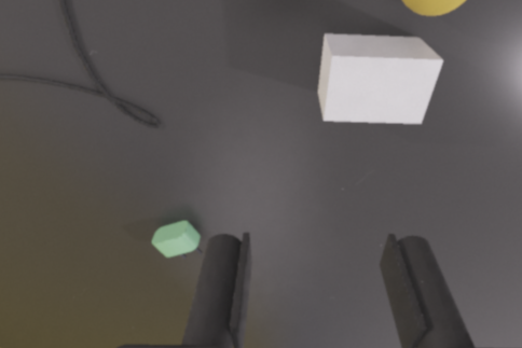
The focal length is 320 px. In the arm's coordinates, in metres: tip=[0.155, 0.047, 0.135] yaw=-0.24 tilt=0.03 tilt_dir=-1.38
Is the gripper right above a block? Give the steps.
Block: pixel (376, 78)
Where the gripper would land: (298, 62)
Gap right in the picture ≈ 0.044 m
Gap up in the picture ≈ 0.007 m (measured parallel to the ground, though from here the point appears below the landing spot)
Picture right, in the arm's axes = (cos(yaw), sin(yaw)) = (cos(-0.24), sin(-0.24)) = (0.971, -0.238)
Picture up, in the arm's axes = (-sin(yaw), cos(yaw)) = (0.238, 0.971)
Move = gap right * picture right + gap up * picture up = 0.044 * (0.971, -0.238) + 0.007 * (0.238, 0.971) = (0.044, -0.004) m
Goal = tip + move = (0.155, 0.047) + (0.044, -0.004) = (0.199, 0.043) m
Length of the move = sqrt(0.044^2 + (-0.004)^2) = 0.044 m
Lined up (within 0.02 m)? 0.044 >= 0.02, so no
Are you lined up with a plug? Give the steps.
Plug: pixel (177, 239)
Where the gripper would land: (298, 62)
Gap right in the picture ≈ -0.109 m
Gap up in the picture ≈ -0.166 m
Picture right, in the arm's axes = (cos(yaw), sin(yaw)) = (cos(-0.24), sin(-0.24)) = (0.971, -0.238)
Picture up, in the arm's axes = (-sin(yaw), cos(yaw)) = (0.238, 0.971)
Move = gap right * picture right + gap up * picture up = -0.109 * (0.971, -0.238) + (-0.166) * (0.238, 0.971) = (-0.145, -0.135) m
Goal = tip + move = (0.155, 0.047) + (-0.145, -0.135) = (0.010, -0.088) m
Length of the move = sqrt((-0.145)^2 + (-0.135)^2) = 0.198 m
Lined up (within 0.02 m)? 0.198 >= 0.02, so no
